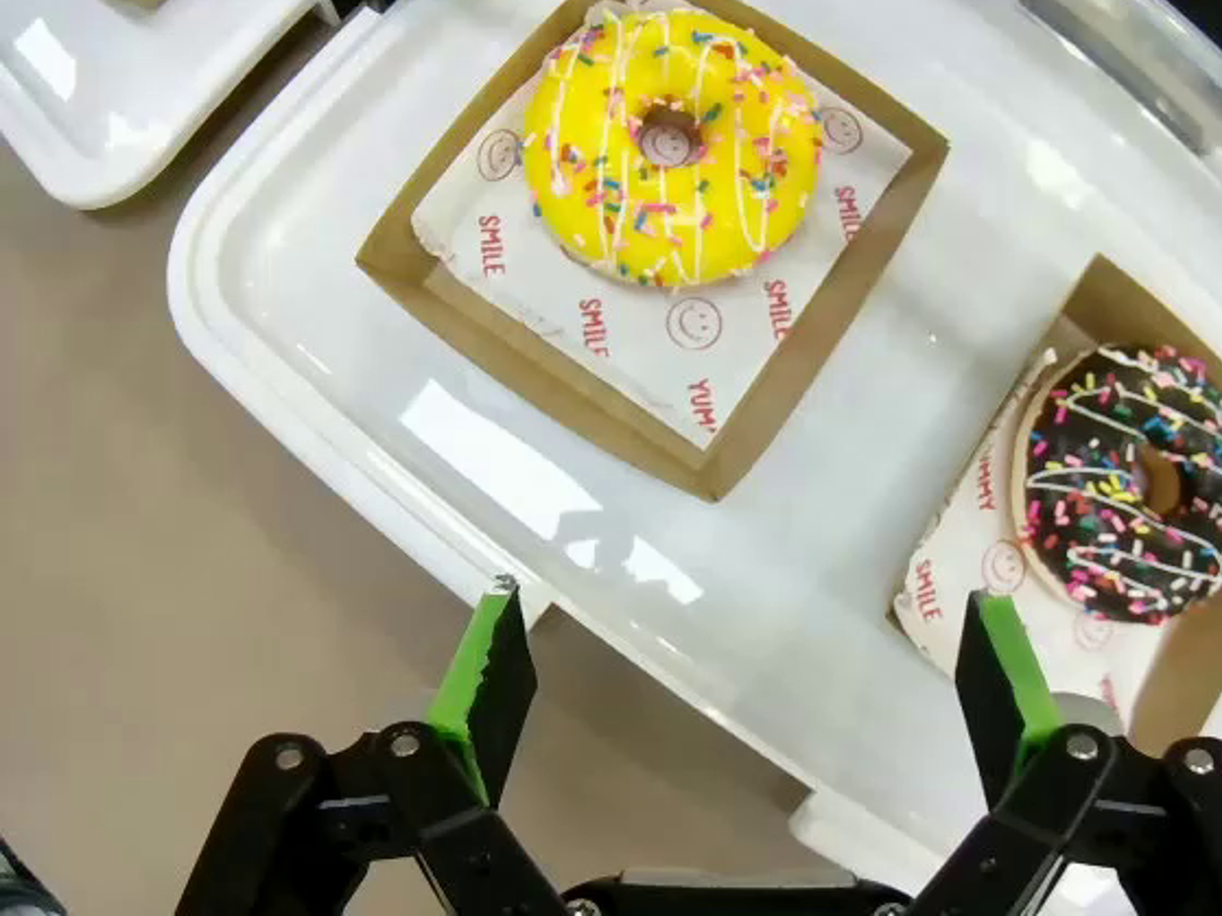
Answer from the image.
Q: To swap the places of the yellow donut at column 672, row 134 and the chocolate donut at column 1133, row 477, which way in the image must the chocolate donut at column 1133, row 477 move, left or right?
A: Left
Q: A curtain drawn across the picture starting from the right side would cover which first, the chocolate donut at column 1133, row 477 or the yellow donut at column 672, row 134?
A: The chocolate donut
